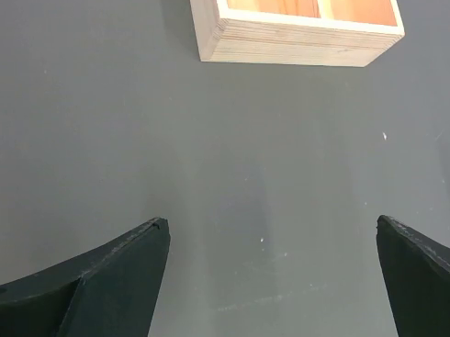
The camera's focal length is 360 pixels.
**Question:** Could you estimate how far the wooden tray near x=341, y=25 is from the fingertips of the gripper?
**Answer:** 0.187 meters.

